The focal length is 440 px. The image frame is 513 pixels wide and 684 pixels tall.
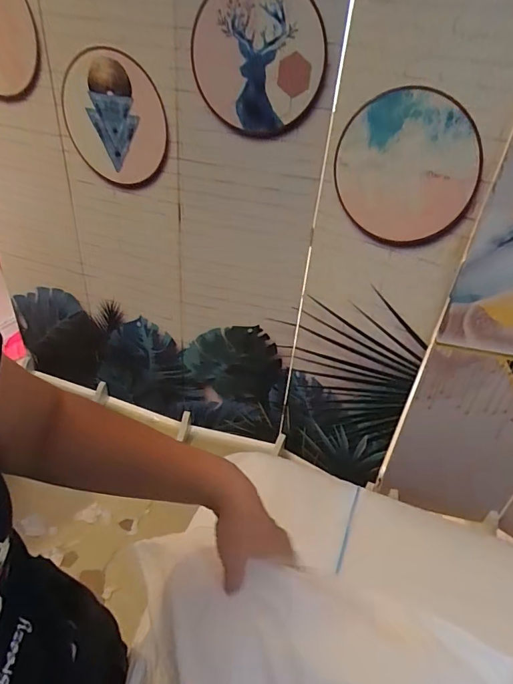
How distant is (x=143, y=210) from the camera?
1.234 metres

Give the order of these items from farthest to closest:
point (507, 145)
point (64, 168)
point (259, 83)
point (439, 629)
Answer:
point (64, 168) → point (259, 83) → point (507, 145) → point (439, 629)

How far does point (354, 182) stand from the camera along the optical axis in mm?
1118

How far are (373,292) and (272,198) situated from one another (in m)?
0.373

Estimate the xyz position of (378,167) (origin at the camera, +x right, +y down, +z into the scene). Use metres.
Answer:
(0.299, -0.427, 1.079)

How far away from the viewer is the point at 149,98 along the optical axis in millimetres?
1047

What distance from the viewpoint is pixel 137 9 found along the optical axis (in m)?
0.943

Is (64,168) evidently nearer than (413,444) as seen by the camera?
Yes

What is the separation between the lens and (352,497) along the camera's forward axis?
1.041 meters

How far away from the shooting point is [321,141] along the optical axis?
1098 millimetres

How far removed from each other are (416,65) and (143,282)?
0.924 metres

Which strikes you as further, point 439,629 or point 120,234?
point 120,234

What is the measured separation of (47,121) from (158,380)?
0.862 metres

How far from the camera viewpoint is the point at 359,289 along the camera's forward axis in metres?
1.209

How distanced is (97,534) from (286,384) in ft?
2.489

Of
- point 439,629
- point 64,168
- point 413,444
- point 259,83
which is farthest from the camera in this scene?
point 413,444

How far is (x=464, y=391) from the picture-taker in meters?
1.157

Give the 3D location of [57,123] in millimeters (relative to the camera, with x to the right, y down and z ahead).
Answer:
(-510, -562, 1128)

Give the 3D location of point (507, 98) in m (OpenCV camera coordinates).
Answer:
(0.480, -0.466, 0.840)

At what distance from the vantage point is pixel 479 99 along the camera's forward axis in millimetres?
866

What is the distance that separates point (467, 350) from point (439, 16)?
2.350 feet

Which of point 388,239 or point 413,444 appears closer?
point 388,239

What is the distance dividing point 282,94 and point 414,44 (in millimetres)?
301
